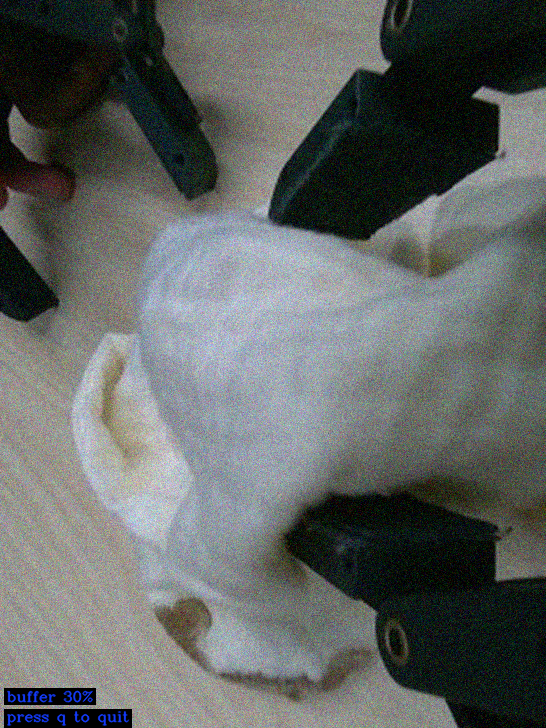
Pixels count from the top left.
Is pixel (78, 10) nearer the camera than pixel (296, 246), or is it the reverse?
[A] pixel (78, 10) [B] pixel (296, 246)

B

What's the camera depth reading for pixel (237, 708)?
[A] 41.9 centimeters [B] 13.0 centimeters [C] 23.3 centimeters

B

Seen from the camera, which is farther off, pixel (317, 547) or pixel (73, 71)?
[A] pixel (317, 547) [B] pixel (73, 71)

B

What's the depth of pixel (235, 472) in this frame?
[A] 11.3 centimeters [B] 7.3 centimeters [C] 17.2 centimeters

B

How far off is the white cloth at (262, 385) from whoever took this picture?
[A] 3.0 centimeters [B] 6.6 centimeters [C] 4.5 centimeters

B

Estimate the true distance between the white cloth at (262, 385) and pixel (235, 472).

1.6 centimeters

